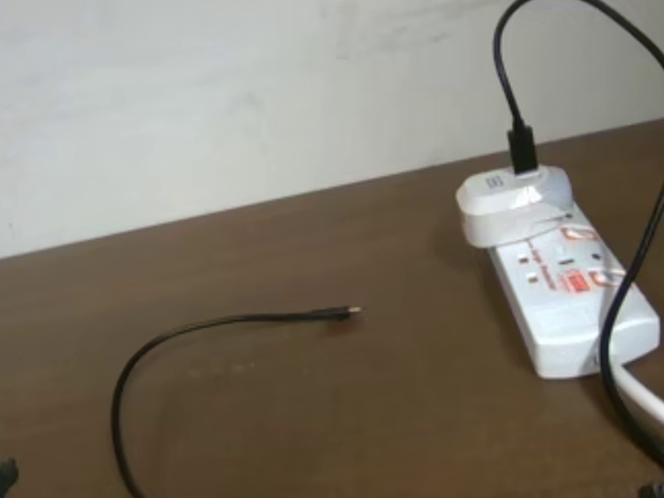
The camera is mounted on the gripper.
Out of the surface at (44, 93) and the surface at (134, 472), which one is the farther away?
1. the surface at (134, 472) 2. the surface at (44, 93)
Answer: 2
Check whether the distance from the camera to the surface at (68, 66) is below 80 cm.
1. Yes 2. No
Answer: 1
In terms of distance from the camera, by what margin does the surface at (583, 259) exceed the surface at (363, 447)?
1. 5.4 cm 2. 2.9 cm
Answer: 1
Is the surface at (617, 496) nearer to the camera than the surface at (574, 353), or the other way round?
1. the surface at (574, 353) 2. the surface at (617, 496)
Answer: 2
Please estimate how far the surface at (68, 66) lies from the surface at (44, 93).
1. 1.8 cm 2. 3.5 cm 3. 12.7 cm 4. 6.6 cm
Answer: 2
